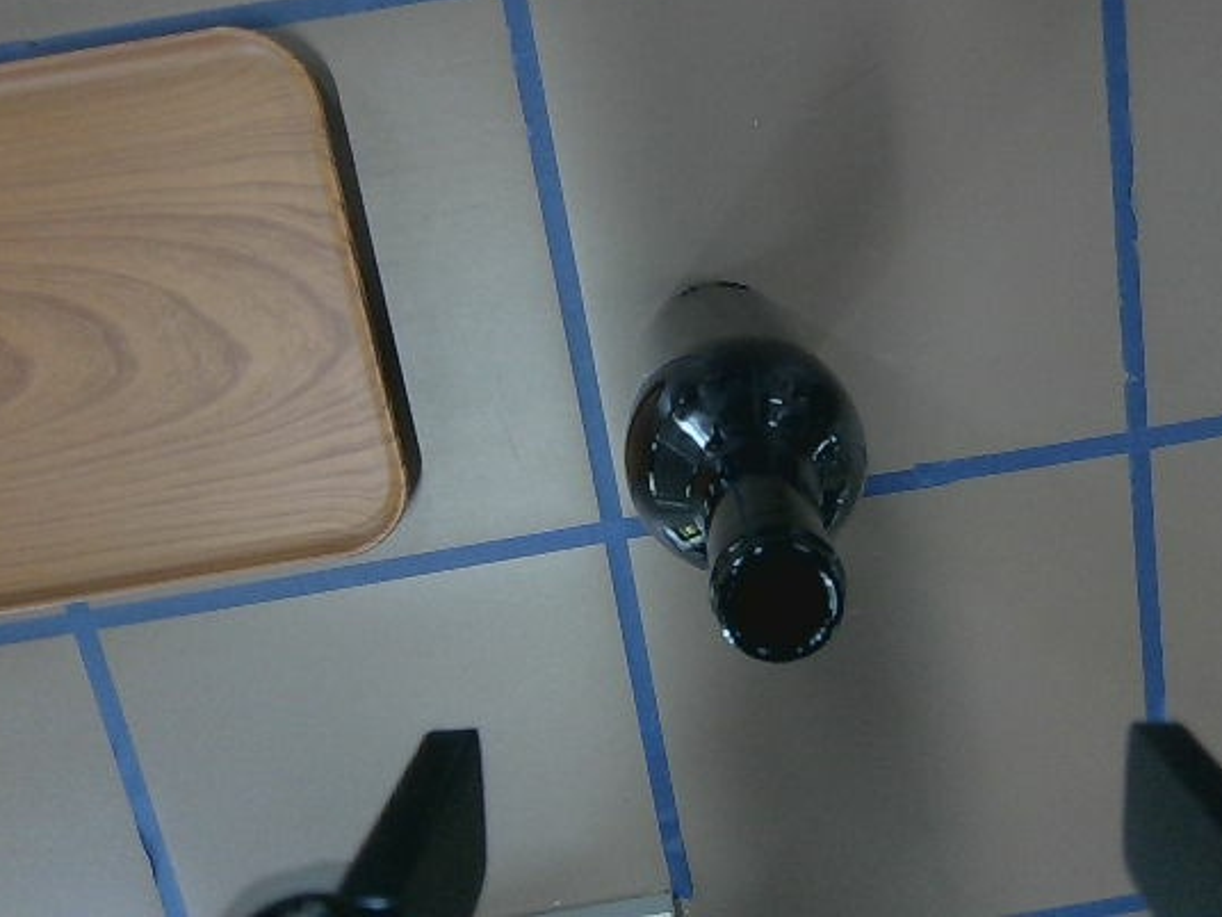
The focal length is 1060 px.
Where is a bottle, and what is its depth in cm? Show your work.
Pixel: (746, 443)
Endpoints: (624, 452), (861, 489)
Size in pixels = √((861 − 624)² + (489 − 452)²) = 240 px
Real size ≈ 7.1 cm
Distance from the camera = focal length × real size / size in pixels = 1060 × 7.1 / 240 = 31.4 cm
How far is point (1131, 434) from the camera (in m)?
0.482
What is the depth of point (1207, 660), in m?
0.510
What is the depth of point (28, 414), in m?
0.451
